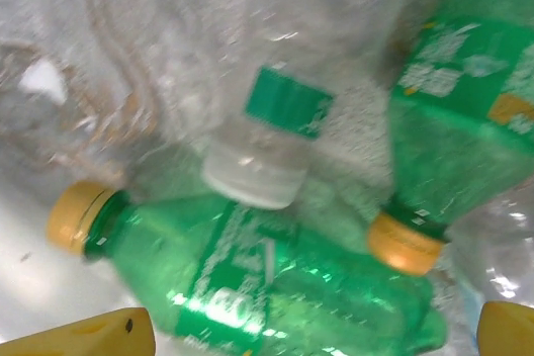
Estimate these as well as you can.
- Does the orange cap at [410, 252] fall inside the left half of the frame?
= no
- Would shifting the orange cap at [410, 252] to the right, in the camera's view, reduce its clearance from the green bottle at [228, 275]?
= no
